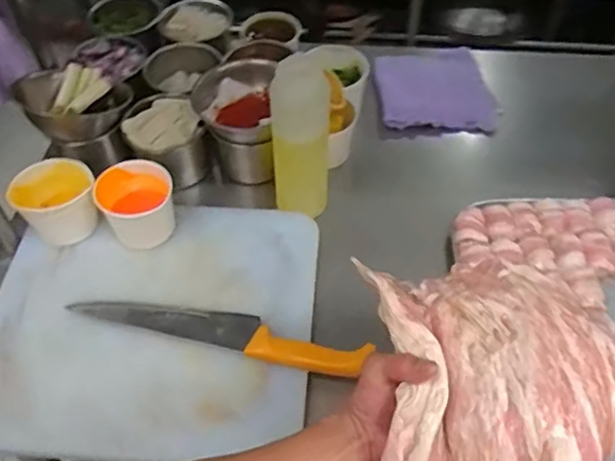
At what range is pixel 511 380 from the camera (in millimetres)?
463

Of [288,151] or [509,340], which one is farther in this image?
[288,151]

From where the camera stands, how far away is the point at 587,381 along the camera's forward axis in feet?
1.50

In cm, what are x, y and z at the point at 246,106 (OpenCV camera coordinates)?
(-8.7, -17.7, 87.2)

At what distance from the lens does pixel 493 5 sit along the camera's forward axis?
6.623ft

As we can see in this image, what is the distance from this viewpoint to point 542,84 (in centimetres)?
103.7

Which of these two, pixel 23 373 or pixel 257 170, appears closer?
pixel 23 373

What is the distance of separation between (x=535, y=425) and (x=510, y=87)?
747 millimetres

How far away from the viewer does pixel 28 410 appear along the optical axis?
25.21 inches

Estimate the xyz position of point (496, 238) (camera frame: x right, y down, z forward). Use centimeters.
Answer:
(24.0, 1.0, 77.6)

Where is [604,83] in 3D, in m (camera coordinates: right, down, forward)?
(0.485, -0.239, 0.997)

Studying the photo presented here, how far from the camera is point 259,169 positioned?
2.862ft

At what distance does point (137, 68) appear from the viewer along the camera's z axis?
3.059ft

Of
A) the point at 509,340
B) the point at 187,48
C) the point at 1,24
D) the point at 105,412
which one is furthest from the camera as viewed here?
the point at 187,48

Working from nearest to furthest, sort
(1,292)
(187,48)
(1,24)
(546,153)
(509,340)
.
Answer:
(509,340)
(1,292)
(1,24)
(187,48)
(546,153)

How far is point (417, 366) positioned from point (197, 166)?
500 mm

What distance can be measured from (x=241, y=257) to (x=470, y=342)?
0.34 metres

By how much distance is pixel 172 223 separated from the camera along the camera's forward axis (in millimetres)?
778

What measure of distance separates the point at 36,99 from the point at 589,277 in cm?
77.2

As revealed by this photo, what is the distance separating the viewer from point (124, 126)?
2.721 feet

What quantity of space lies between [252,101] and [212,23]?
0.764 feet

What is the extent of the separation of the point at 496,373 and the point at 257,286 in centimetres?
33.5

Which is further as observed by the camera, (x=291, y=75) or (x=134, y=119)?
(x=134, y=119)
